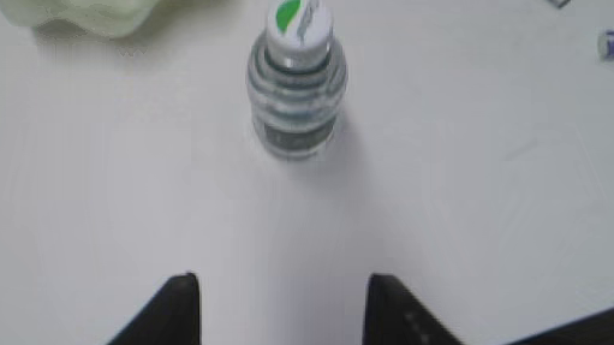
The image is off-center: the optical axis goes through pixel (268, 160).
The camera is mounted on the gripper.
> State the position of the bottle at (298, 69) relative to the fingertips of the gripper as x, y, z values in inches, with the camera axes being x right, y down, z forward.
[0.5, -3.0, 6.8]
